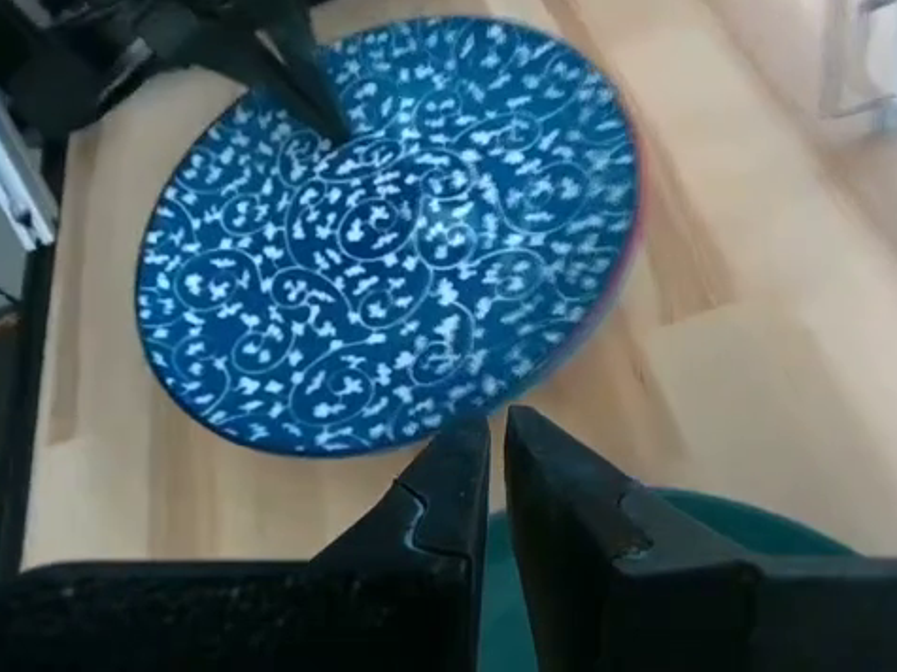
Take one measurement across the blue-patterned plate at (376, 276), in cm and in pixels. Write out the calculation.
Physical size ≈ 20.2 cm
Opposite edges: (158, 373), (621, 107)
Size in the image = √((621 - 158)² + (373 - 107)²) = 534 px
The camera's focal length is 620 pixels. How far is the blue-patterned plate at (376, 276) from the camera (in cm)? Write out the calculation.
Distance from the camera = focal length · physical size / size in the image = 620 · 20.2 / 534 = 23.5 cm
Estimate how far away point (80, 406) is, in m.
0.288
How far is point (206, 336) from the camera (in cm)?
24.7
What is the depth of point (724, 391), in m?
0.208
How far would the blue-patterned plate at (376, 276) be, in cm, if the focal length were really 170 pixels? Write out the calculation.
Distance from the camera = focal length · physical size / size in the image = 170 · 20.2 / 534 = 6.4 cm
